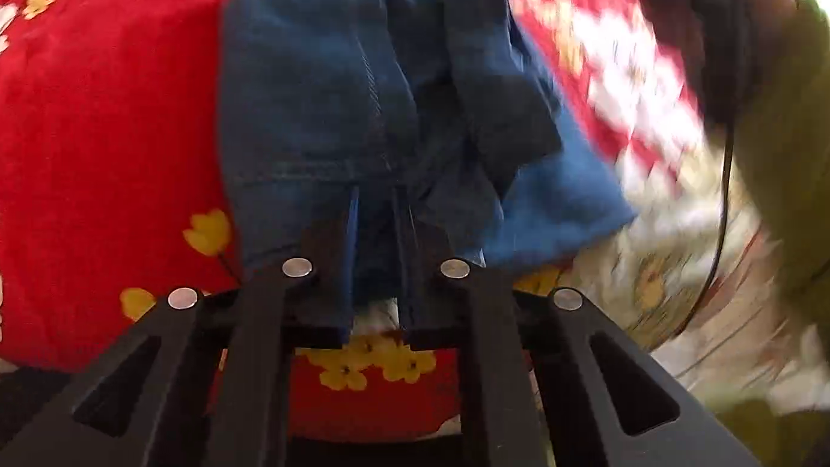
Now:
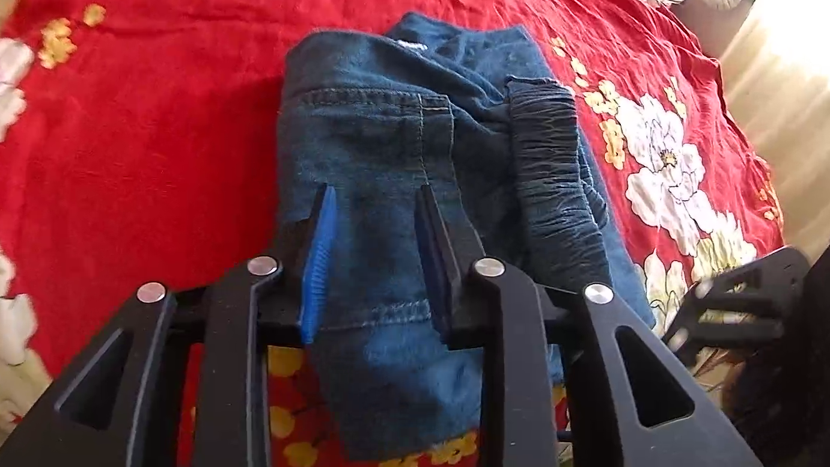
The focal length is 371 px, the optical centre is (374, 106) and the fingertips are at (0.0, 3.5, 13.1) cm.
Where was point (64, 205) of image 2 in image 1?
[35, 114]
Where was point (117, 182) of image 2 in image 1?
[84, 89]
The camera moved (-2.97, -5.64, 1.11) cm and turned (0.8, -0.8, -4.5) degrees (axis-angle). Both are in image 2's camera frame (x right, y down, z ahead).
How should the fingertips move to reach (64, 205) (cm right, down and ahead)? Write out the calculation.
Same point in image 1: (35, 114)
Lens distortion: too large to triangulate
Estimated depth ≈ 12.7 cm
Right of the camera ≈ -15.0 cm
Down from the camera ≈ 4.8 cm
From the fingertips = (right, down, depth) - fingertips = (-15.0, 4.8, 12.7) - (0.0, 3.5, 13.1) = (-15.0, 1.3, -0.4) cm
Between the fingers? no
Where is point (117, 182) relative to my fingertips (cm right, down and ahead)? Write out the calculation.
Same point in image 1: (84, 89)
Lens distortion: too large to triangulate
Estimated depth ≈ 14.6 cm
Right of the camera ≈ -12.5 cm
Down from the camera ≈ 3.7 cm
From the fingertips = (right, down, depth) - fingertips = (-12.5, 3.7, 14.6) - (0.0, 3.5, 13.1) = (-12.5, 0.2, 1.5) cm
Between the fingers? no
